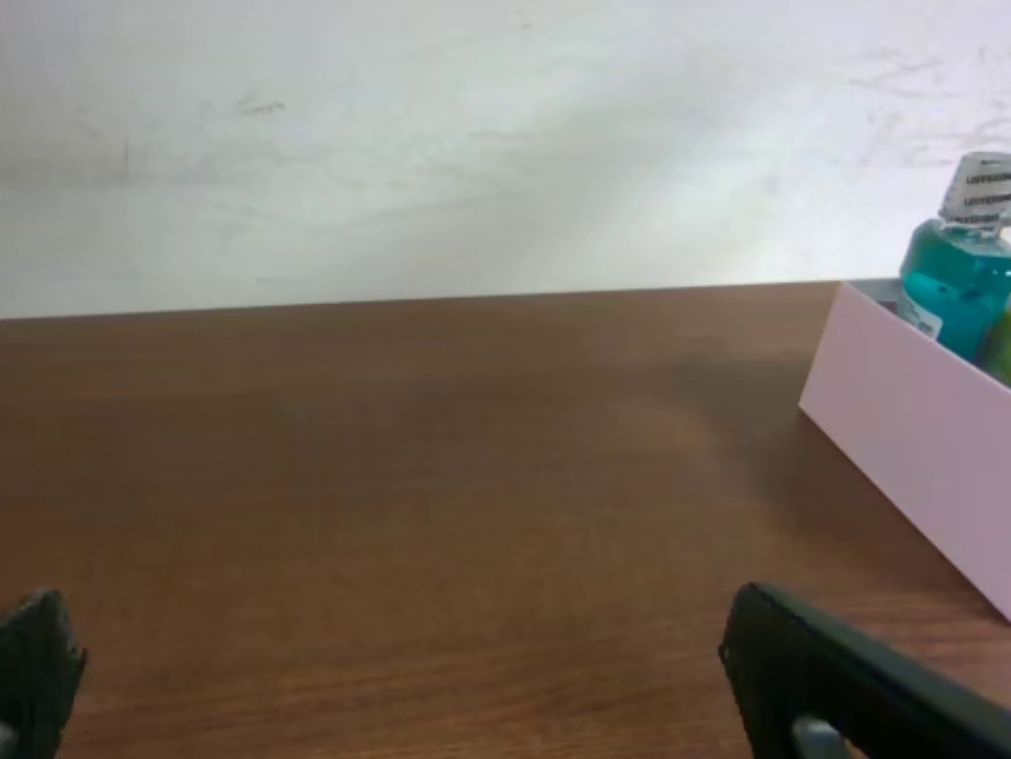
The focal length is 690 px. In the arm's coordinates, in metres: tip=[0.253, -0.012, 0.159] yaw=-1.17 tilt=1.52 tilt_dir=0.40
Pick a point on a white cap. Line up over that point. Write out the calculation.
White cap: at (993, 178)
Where the gripper would land: below the picture
Error right in the picture ~ 0.294 m
Error up in the picture ~ 0.285 m
Picture right, in the arm's axes = (cos(yaw), sin(yaw)) = (cos(-1.17), sin(-1.17)) = (0.390, -0.921)
Picture up, in the arm's axes = (-sin(yaw), cos(yaw)) = (0.921, 0.390)
Move = error right * picture right + error up * picture up = 0.294 * (0.390, -0.921) + 0.285 * (0.921, 0.390) = (0.377, -0.160) m
Target = tip + move = (0.253, -0.012) + (0.377, -0.160) = (0.630, -0.172) m
Distance to move = sqrt(0.377**2 + (-0.160)**2) = 0.410 m
Lined up to begin with (within 0.02 m)? 0.410 >= 0.02, so no
